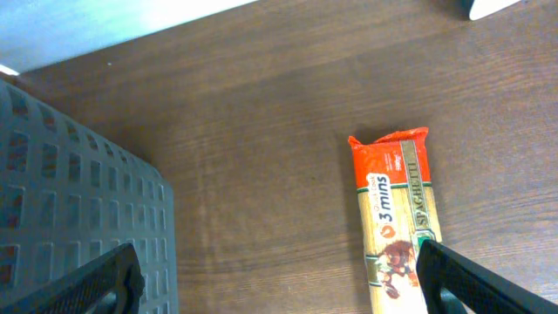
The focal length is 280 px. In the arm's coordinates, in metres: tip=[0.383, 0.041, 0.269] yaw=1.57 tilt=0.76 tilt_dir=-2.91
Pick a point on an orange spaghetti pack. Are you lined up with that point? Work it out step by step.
Orange spaghetti pack: pixel (392, 170)
Going straight down, the gripper lands at: (326, 243)
Gap right in the image ~ 0.081 m
Gap up in the image ~ 0.081 m
Image right, in the arm's axes = (cos(yaw), sin(yaw)) = (cos(1.57), sin(1.57)) = (0.001, 1.000)
Image up, in the arm's axes = (-sin(yaw), cos(yaw)) = (-1.000, 0.001)
Move = gap right * image right + gap up * image up = 0.081 * (0.001, 1.000) + 0.081 * (-1.000, 0.001) = (-0.081, 0.081) m
Goal = tip + move = (0.383, 0.041) + (-0.081, 0.081) = (0.302, 0.122) m
Distance to move = sqrt((-0.081)**2 + 0.081**2) = 0.115 m
Lined up (within 0.02 m)? 0.115 >= 0.02, so no
